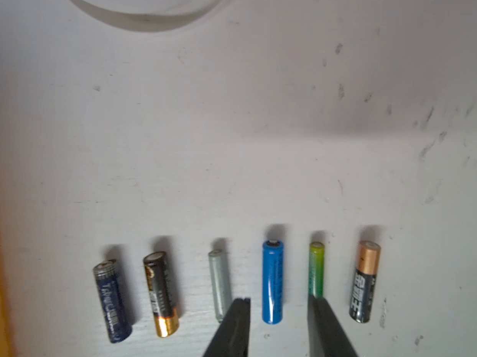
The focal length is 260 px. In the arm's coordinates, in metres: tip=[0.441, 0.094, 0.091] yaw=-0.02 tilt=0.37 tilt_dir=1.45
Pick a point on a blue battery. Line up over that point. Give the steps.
Blue battery: pixel (272, 281)
Where the gripper would land: (272, 238)
Gap right in the image ≈ 0.000 m
Gap up in the image ≈ -0.024 m
Image right, in the arm's axes = (cos(yaw), sin(yaw)) = (cos(-0.02), sin(-0.02)) = (1.000, -0.020)
Image up, in the arm's axes = (-sin(yaw), cos(yaw)) = (0.020, 1.000)
Move = gap right × image right + gap up × image up = 0.000 × (1.000, -0.020) + (-0.024) × (0.020, 1.000) = (0.000, -0.024) m
Target = tip + move = (0.441, 0.094) + (0.000, -0.024) = (0.441, 0.070) m
Length of the move = √(0.000² + (-0.024)²) = 0.024 m
Lined up to begin with (within 0.02 m)? 0.024 ≥ 0.02, so no
